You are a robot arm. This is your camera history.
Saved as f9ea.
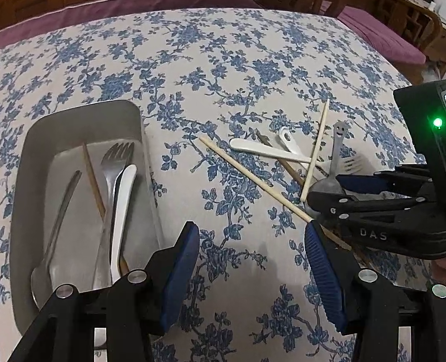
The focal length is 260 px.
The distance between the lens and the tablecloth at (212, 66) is 360 millimetres.
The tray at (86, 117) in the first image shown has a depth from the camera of 228 millimetres.
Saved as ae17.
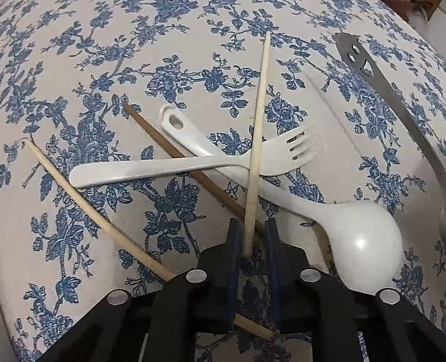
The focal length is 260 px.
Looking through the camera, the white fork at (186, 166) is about 144 millimetres away.
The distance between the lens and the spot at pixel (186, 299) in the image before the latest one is 189 millimetres.
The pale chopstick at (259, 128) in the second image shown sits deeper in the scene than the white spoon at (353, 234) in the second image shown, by 44 millimetres.
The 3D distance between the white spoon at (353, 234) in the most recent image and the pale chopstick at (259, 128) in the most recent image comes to 86 millimetres.
